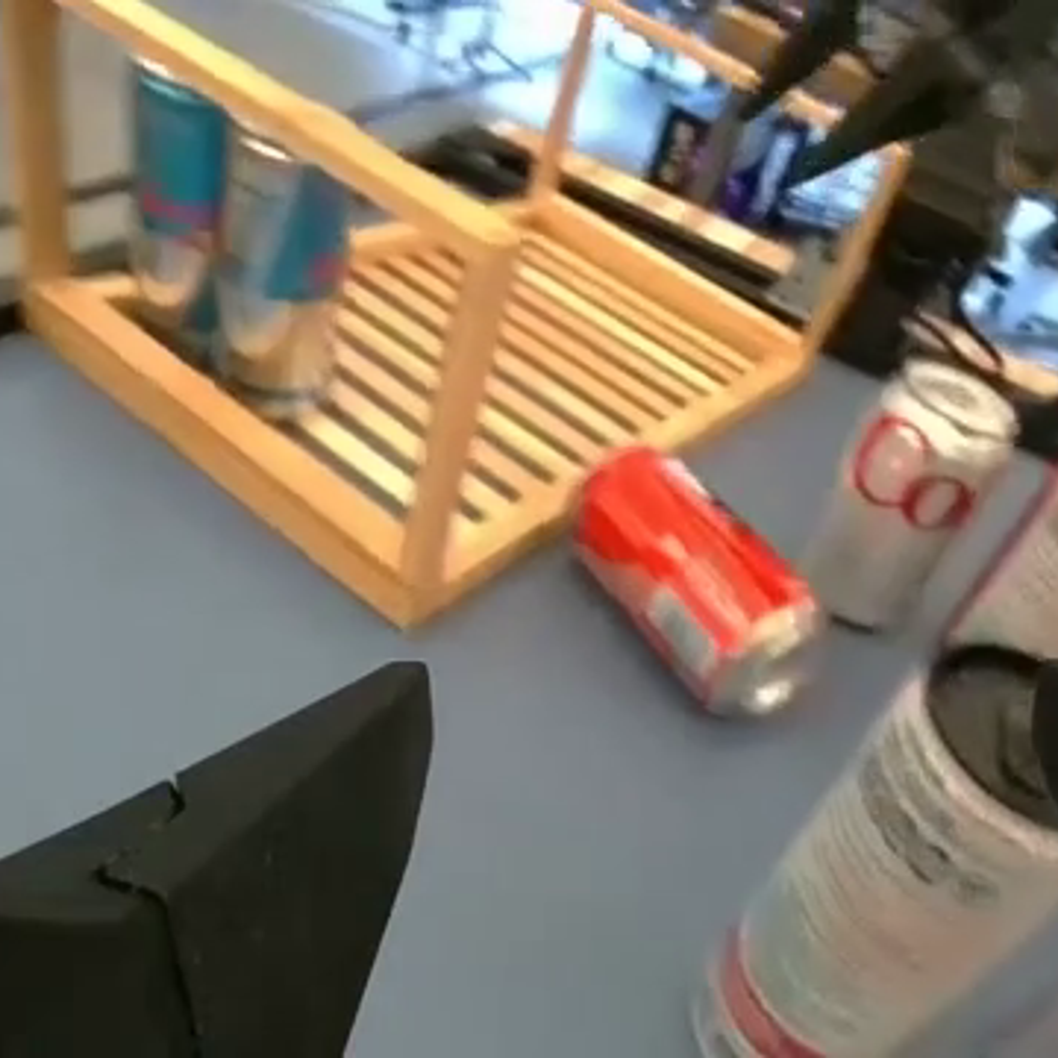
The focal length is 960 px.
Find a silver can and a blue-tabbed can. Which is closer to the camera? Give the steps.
Silver can: at (927, 871), depth: about 20.5 cm
Blue-tabbed can: at (289, 204), depth: about 36.4 cm
Compare the depths: 20.5 < 36.4
Answer: silver can
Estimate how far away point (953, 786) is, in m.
0.20
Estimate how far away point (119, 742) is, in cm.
29.9
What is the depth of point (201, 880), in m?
0.06
